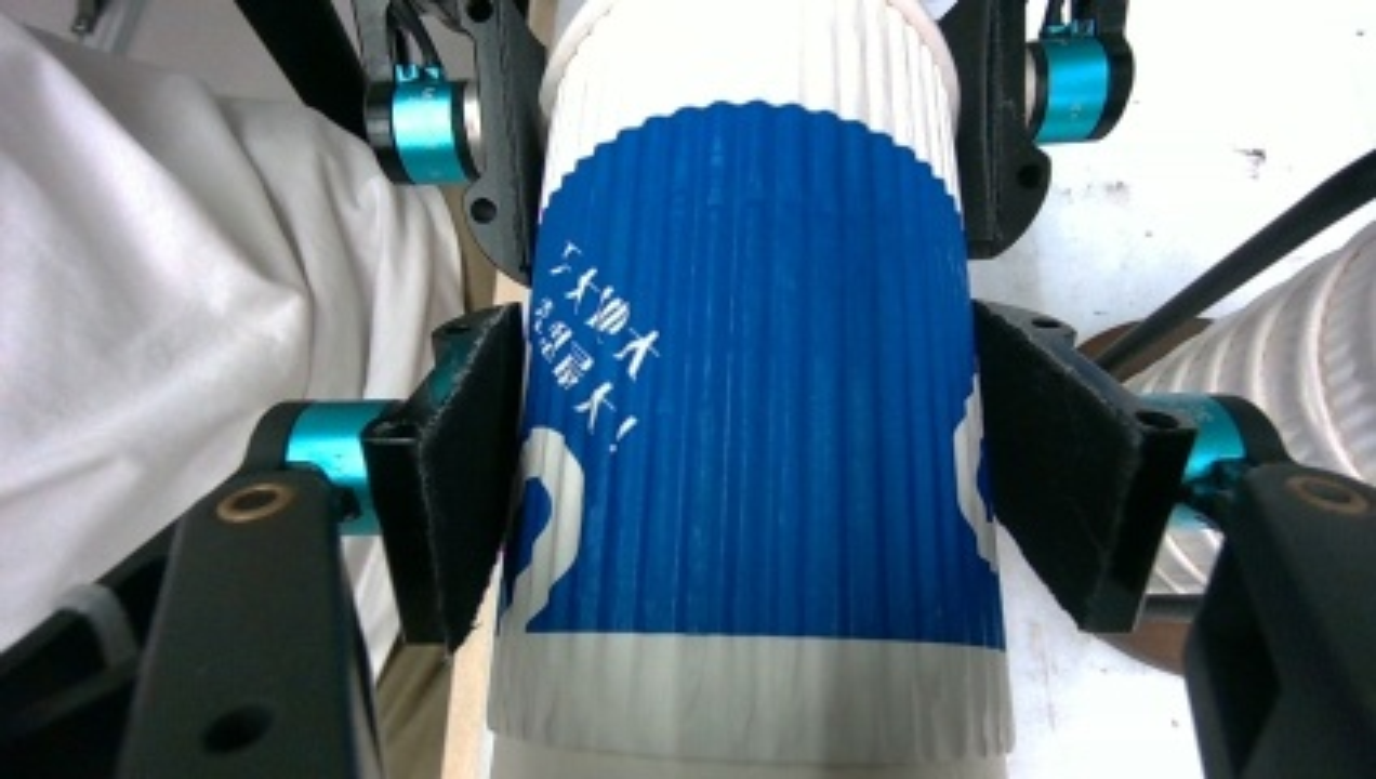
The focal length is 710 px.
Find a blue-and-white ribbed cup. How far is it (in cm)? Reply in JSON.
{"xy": [751, 624], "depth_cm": 6.1}
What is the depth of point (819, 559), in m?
0.063
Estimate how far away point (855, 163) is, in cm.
7.9
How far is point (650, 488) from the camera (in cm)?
6.6
